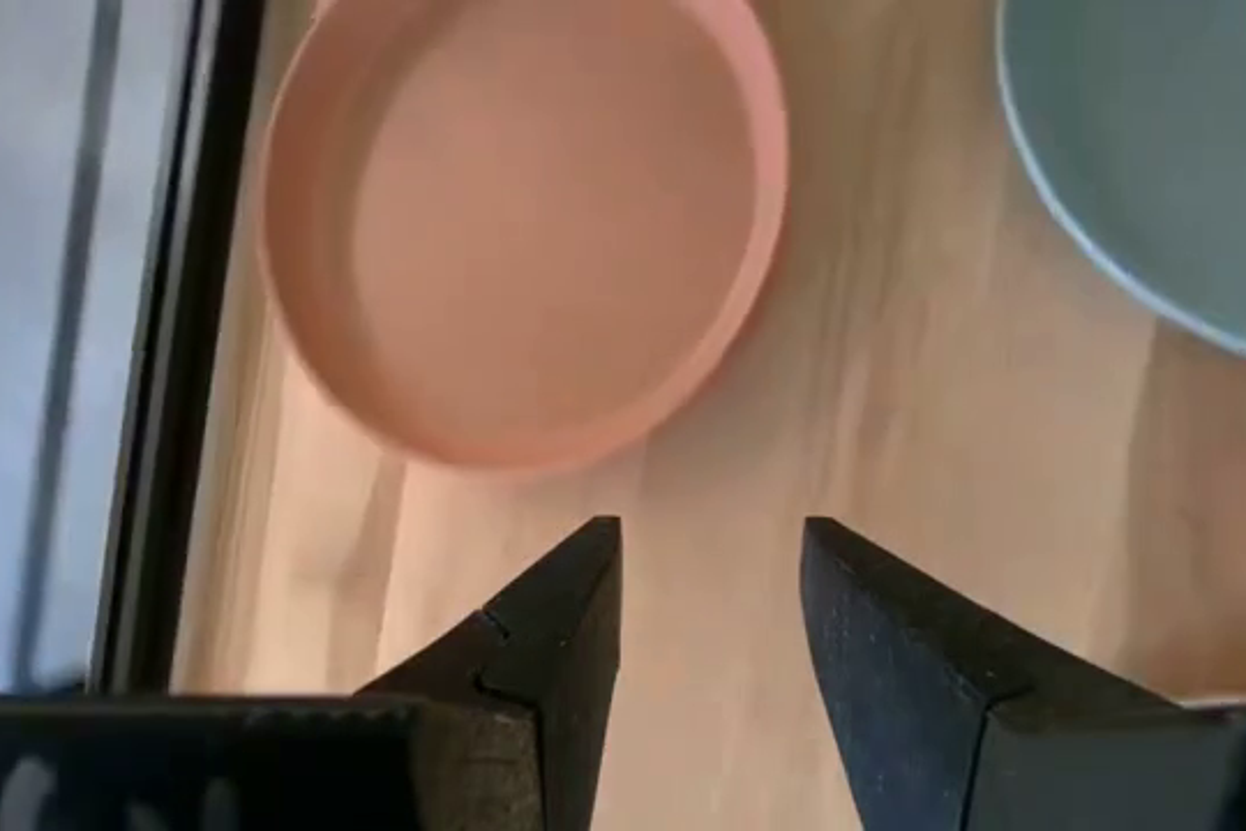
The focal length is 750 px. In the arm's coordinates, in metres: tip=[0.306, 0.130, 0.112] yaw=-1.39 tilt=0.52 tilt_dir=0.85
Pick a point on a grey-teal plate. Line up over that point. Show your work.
Grey-teal plate: pixel (1194, 105)
Where the gripper would land: (824, 503)
Error right in the picture ≈ 0.098 m
Error up in the picture ≈ 0.106 m
Picture right, in the arm's axes = (cos(yaw), sin(yaw)) = (cos(-1.39), sin(-1.39)) = (0.180, -0.984)
Picture up, in the arm's axes = (-sin(yaw), cos(yaw)) = (0.984, 0.180)
Move = error right × picture right + error up × picture up = 0.098 × (0.180, -0.984) + 0.106 × (0.984, 0.180) = (0.122, -0.077) m
Target = tip + move = (0.306, 0.130) + (0.122, -0.077) = (0.428, 0.053) m
Distance to move = √(0.122² + (-0.077)²) = 0.144 m
Already lined up (within 0.02 m)? 0.144 ≥ 0.02, so no
